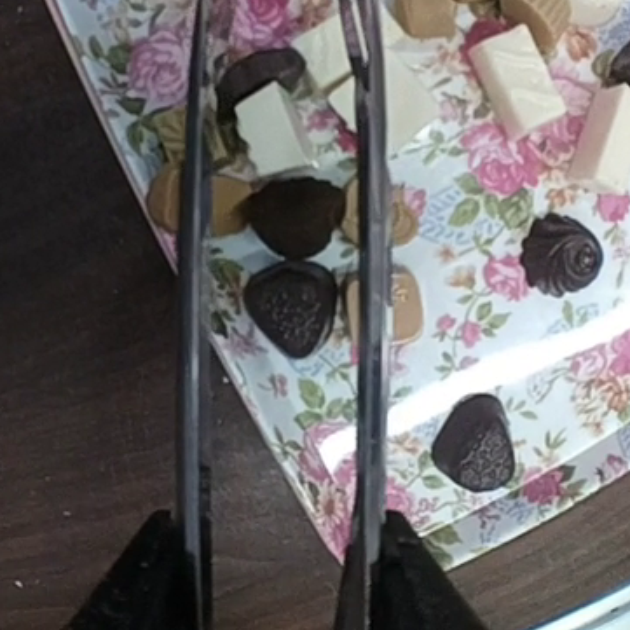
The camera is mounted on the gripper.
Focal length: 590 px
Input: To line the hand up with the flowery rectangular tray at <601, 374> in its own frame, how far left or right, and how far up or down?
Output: 12 centimetres right; 4 centimetres down
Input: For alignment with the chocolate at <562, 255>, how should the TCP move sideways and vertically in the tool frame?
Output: 9 centimetres right / 1 centimetre up
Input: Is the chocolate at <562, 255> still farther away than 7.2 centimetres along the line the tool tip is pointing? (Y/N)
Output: Y
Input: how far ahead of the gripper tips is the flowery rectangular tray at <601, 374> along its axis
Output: 9 centimetres
